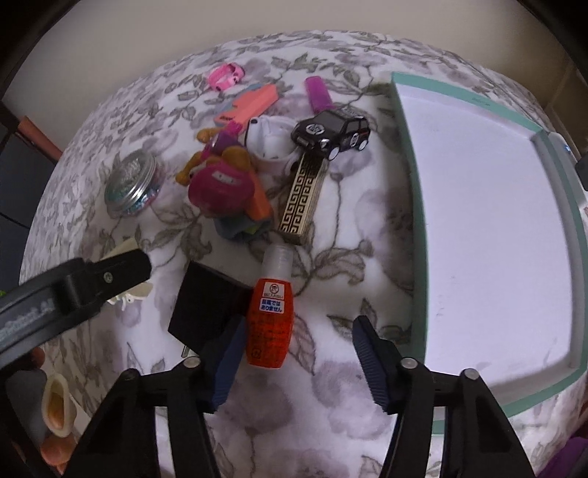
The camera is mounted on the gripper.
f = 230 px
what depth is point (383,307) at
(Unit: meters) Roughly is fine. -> It's 0.13 m away.
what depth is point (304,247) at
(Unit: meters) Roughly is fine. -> It's 0.15 m away.
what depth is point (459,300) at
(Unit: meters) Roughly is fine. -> It's 0.12 m away.
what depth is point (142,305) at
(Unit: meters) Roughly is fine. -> It's 0.16 m away.
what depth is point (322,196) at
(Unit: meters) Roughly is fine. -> It's 0.16 m away.
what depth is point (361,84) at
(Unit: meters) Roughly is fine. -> It's 0.19 m away.
